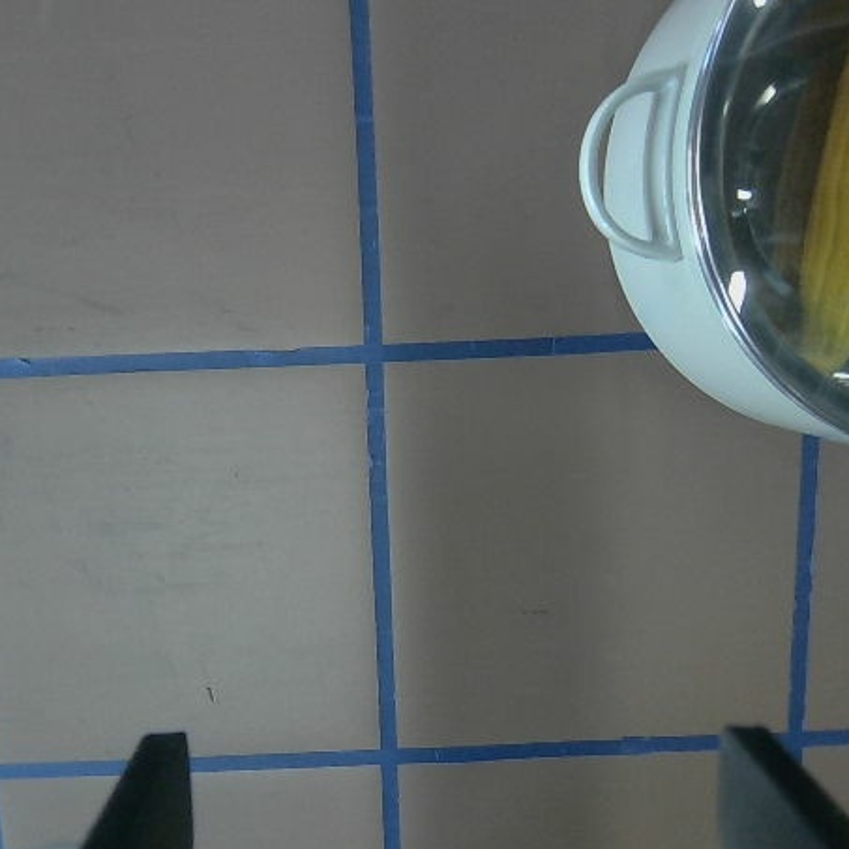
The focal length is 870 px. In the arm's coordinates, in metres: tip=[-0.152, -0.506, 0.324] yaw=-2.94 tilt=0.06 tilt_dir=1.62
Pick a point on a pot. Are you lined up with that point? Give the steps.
Pot: pixel (714, 126)
Spot straight below the gripper: (407, 447)
Offset right in the picture ≈ 0.115 m
Offset up in the picture ≈ 0.145 m
Picture right, in the arm's axes = (cos(yaw), sin(yaw)) = (cos(-2.94), sin(-2.94)) = (-0.980, -0.200)
Picture up, in the arm's axes = (-sin(yaw), cos(yaw)) = (0.200, -0.980)
Move = offset right × picture right + offset up × picture up = 0.115 × (-0.980, -0.200) + 0.145 × (0.200, -0.980) = (-0.084, -0.165) m
New position = tip + move = (-0.152, -0.506) + (-0.084, -0.165) = (-0.236, -0.671) m
Distance to move = √((-0.084)² + (-0.165)²) = 0.185 m
Lined up (within 0.02 m)? 0.185 ≥ 0.02, so no
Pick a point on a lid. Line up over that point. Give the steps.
Lid: pixel (831, 158)
Spot straight below the gripper: (407, 447)
Offset right in the picture ≈ 0.188 m
Offset up in the picture ≈ 0.142 m
Picture right, in the arm's axes = (cos(yaw), sin(yaw)) = (cos(-2.94), sin(-2.94)) = (-0.980, -0.200)
Picture up, in the arm's axes = (-sin(yaw), cos(yaw)) = (0.200, -0.980)
Move = offset right × picture right + offset up × picture up = 0.188 × (-0.980, -0.200) + 0.142 × (0.200, -0.980) = (-0.156, -0.177) m
New position = tip + move = (-0.152, -0.506) + (-0.156, -0.177) = (-0.308, -0.683) m
Distance to move = √((-0.156)² + (-0.177)²) = 0.236 m
Lined up already (within 0.02 m)? 0.236 ≥ 0.02, so no
